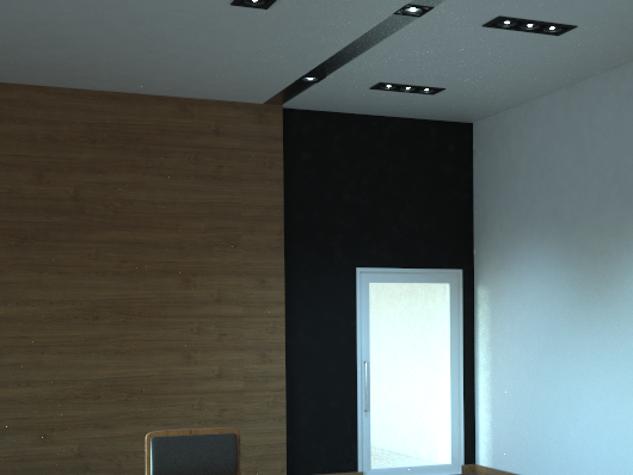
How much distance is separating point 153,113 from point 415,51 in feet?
9.11

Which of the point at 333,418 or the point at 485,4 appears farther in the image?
the point at 333,418

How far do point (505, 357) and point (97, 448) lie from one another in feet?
13.2

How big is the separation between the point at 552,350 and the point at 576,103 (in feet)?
7.37

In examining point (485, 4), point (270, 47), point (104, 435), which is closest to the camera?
point (485, 4)

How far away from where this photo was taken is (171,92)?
9955 mm

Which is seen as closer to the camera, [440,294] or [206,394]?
[206,394]

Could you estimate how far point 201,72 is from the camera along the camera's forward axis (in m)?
9.18

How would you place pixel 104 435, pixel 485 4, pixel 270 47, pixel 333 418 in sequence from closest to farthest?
pixel 485 4 → pixel 270 47 → pixel 104 435 → pixel 333 418

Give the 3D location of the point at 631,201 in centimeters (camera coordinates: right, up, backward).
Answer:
(258, 30, -861)

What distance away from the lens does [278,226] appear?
1035cm

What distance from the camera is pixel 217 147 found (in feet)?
33.5

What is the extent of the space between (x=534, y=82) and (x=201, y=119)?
3103 millimetres

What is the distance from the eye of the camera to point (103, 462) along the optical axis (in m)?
9.60

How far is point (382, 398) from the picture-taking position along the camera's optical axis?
10698 mm

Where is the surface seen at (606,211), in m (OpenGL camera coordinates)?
(2.47, 0.22, -8.94)

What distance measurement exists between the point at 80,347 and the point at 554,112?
4811 mm

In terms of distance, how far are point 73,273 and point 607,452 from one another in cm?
496

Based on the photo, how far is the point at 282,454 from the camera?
10163 millimetres

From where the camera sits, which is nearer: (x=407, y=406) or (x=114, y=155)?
(x=114, y=155)

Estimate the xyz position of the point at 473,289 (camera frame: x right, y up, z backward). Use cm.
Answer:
(166, -55, -1112)

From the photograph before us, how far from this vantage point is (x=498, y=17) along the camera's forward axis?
7.51m

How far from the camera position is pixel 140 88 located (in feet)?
32.2
